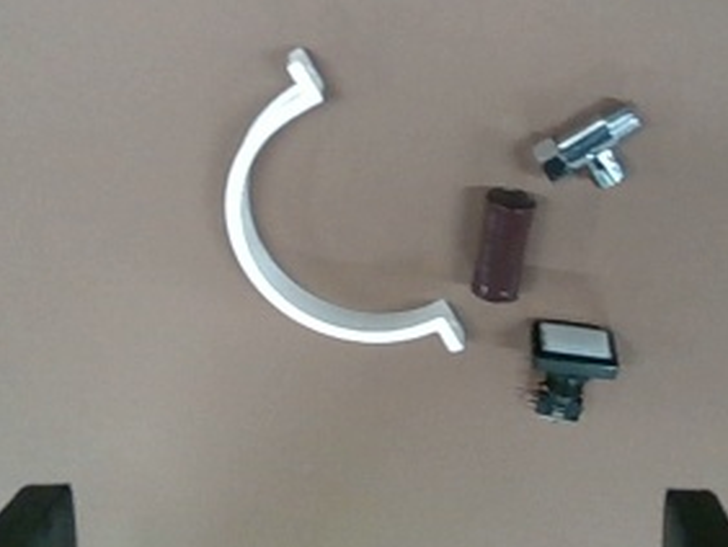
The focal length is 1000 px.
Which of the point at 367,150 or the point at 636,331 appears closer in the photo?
the point at 367,150

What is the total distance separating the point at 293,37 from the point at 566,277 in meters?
0.214

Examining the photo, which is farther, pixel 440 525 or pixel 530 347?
pixel 440 525

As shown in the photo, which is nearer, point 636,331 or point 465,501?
point 636,331

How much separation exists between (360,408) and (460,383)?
67 mm

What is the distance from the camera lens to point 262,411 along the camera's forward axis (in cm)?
65.7

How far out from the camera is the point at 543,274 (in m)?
0.597

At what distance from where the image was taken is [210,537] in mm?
707

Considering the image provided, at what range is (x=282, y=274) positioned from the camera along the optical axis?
0.606 metres

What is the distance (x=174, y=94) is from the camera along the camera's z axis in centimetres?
56.3

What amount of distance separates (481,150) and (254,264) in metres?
0.147

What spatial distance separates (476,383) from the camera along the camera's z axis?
2.083ft

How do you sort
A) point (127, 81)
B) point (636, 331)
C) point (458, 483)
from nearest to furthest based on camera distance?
point (127, 81)
point (636, 331)
point (458, 483)

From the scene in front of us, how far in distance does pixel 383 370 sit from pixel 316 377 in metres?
0.043

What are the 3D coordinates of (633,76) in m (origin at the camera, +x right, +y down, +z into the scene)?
(0.149, -0.109, 0.536)

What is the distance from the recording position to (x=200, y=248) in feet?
1.988

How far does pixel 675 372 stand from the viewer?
2.039 ft

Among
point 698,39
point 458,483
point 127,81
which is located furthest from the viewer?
point 458,483

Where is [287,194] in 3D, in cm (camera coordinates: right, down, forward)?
(-4.3, -4.7, 58.5)

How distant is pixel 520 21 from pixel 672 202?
140 mm

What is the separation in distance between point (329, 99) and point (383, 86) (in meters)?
0.031

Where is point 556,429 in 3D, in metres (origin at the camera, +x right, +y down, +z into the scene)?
(0.124, 0.099, 0.647)

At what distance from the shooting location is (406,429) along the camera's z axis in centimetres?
65.5
